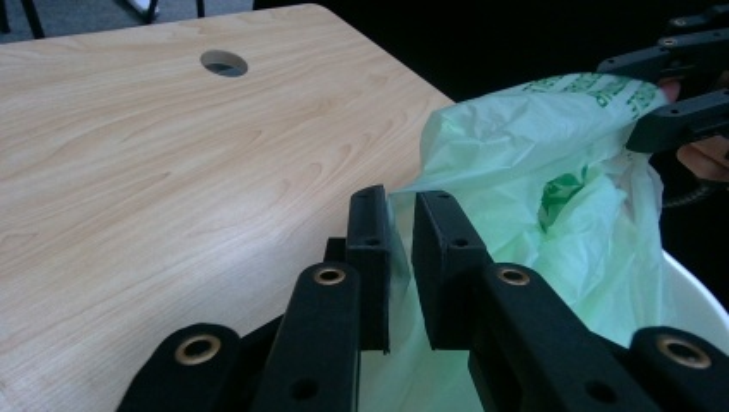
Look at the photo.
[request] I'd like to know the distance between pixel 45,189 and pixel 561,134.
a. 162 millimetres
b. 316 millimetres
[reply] b
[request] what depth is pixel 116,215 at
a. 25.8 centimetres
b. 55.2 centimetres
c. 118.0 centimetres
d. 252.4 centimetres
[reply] a
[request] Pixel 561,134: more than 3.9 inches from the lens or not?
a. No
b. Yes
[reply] b
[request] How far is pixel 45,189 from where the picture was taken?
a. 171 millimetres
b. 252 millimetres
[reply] b
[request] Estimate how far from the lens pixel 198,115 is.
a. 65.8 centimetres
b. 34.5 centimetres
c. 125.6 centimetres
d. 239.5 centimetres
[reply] b
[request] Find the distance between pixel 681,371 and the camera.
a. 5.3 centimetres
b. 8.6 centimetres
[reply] a
